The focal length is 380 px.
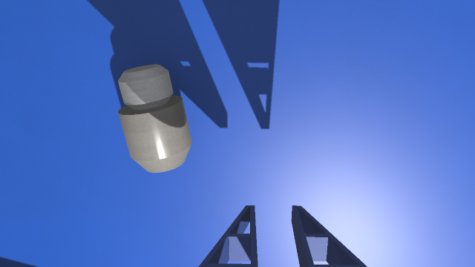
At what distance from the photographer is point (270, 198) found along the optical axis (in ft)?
0.555

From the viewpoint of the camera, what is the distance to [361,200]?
168 millimetres

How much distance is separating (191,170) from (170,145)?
0.101 ft

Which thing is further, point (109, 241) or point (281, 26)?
point (109, 241)

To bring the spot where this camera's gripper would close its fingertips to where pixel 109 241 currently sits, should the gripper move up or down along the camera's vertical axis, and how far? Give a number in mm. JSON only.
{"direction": "down", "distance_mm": 23}

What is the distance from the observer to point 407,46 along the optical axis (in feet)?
0.473

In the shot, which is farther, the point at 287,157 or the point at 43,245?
the point at 43,245

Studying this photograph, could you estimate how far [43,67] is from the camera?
0.153 m

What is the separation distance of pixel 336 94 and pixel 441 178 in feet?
0.198

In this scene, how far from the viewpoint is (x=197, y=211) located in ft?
0.568

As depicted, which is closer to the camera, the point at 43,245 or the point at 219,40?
the point at 219,40

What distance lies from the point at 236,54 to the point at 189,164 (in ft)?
0.171

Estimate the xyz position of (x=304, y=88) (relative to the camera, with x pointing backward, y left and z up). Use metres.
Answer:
(-0.151, -0.027, 0.018)

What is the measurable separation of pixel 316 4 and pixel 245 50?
0.103 ft

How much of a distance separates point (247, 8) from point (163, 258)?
0.122 metres

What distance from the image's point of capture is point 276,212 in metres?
0.172

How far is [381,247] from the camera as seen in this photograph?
0.576 ft

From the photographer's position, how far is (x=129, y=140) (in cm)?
13.9

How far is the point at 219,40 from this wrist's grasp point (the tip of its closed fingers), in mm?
69

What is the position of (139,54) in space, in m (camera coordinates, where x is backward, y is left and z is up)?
(-0.150, 0.039, 0.032)

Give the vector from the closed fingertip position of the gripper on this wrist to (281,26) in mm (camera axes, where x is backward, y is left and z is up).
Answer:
(-8, -4, 69)

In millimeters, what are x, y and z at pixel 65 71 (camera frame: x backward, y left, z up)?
(-153, 70, 25)

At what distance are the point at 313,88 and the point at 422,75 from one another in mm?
42

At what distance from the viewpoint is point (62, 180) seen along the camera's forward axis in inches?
6.72
